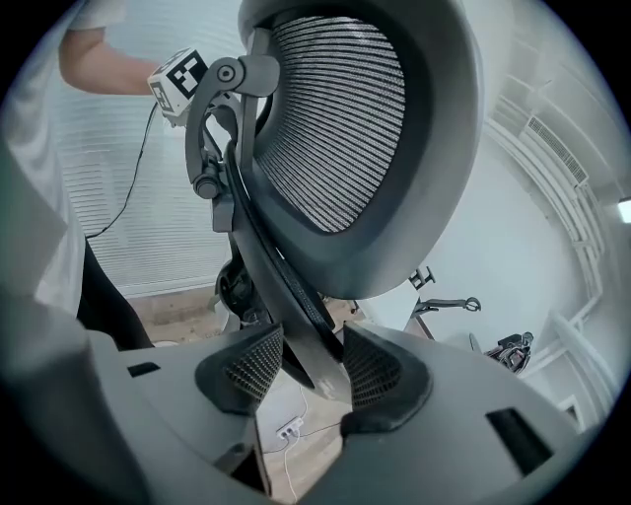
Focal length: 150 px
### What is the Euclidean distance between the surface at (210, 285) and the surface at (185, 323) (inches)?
Straight line: 12.8 in.

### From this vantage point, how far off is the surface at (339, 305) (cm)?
It's about 152.5 cm away.

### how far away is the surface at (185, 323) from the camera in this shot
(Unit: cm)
Looks like 70.6 cm.

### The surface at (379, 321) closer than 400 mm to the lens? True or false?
False.

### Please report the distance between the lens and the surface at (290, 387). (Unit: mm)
775 mm.

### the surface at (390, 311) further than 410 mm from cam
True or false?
True.

